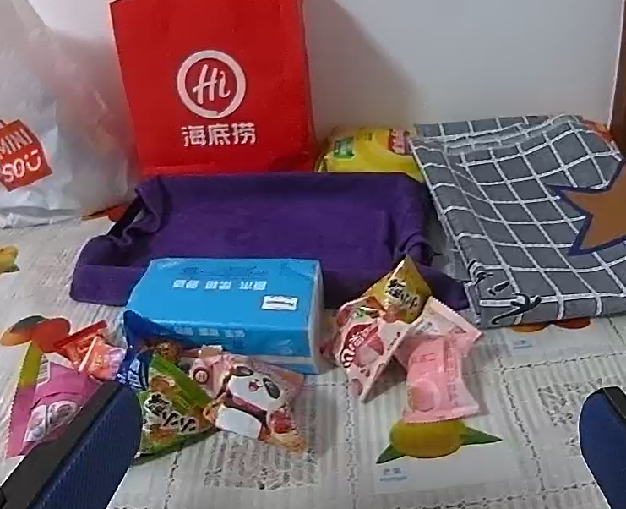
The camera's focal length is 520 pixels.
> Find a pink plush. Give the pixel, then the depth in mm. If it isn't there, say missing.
missing
